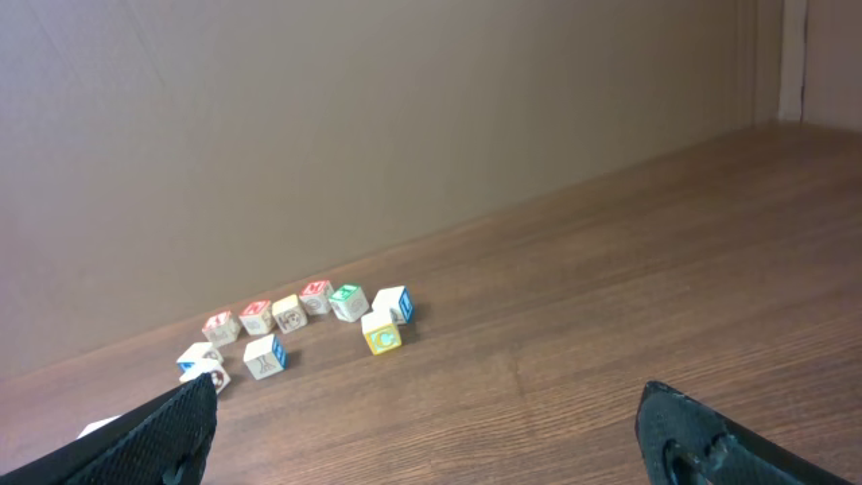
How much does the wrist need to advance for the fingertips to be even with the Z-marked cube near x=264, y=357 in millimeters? 280
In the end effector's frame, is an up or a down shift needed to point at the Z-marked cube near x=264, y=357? down
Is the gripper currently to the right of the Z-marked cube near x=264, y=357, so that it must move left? Yes
